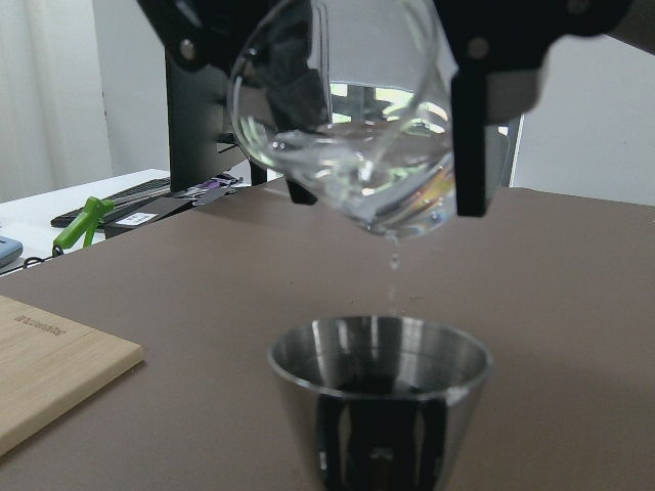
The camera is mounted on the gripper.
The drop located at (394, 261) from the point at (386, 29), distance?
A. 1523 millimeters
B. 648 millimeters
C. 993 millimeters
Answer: B
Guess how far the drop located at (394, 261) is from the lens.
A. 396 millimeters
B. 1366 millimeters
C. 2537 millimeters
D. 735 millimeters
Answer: D
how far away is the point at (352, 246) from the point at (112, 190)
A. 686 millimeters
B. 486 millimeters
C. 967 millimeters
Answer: C
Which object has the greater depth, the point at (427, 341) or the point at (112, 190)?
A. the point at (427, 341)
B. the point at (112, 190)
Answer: B
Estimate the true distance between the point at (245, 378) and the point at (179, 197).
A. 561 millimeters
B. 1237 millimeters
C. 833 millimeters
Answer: C
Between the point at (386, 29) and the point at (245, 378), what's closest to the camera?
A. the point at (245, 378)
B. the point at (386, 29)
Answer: B
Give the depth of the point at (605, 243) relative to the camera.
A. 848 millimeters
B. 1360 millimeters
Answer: A
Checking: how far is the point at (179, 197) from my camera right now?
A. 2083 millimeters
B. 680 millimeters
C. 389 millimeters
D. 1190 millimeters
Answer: D
